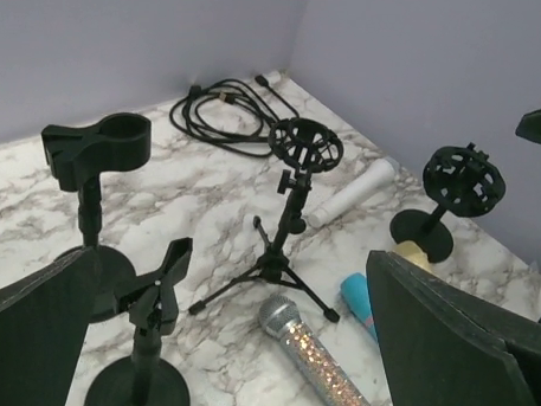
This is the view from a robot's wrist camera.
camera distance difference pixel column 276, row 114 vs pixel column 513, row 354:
0.879 m.
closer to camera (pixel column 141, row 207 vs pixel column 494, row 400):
Pixel column 494, row 400.
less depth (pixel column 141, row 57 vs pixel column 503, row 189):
Pixel column 503, row 189.
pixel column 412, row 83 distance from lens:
0.901 m.
